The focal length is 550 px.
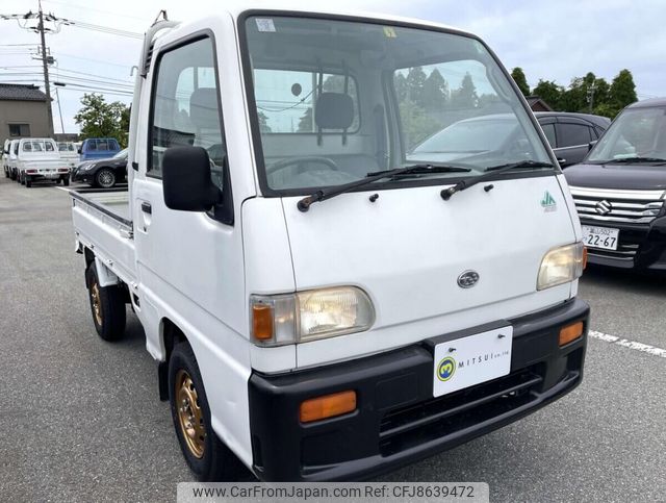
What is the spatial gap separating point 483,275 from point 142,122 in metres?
1.79

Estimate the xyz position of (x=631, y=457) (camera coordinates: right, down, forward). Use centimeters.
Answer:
(137, 94, 252)

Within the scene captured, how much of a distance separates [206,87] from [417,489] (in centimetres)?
187

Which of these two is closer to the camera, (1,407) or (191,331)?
(191,331)

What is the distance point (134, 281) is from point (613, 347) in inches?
124

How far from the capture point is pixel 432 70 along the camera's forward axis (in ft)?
8.08

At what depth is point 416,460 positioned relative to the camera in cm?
190

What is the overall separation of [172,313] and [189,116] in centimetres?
86

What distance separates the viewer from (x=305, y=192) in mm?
1798

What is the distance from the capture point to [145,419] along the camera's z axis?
118 inches

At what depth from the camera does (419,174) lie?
204cm

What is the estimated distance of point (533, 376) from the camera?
2.22 m

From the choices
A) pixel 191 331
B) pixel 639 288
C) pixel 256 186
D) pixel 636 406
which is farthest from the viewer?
pixel 639 288

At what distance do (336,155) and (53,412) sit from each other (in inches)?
89.3

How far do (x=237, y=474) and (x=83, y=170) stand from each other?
1727 cm

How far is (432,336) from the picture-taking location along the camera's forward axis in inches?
77.7

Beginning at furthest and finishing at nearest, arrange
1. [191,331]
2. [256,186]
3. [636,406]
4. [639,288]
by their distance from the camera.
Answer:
[639,288] → [636,406] → [191,331] → [256,186]

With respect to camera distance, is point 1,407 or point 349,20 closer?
point 349,20

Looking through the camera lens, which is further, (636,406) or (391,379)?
(636,406)

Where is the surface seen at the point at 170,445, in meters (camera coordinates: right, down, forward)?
(-0.81, 0.97, 2.74)

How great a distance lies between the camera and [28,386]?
343 cm

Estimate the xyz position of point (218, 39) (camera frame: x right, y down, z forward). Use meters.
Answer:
(-0.42, -0.77, 1.99)

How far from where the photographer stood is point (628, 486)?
2312 millimetres
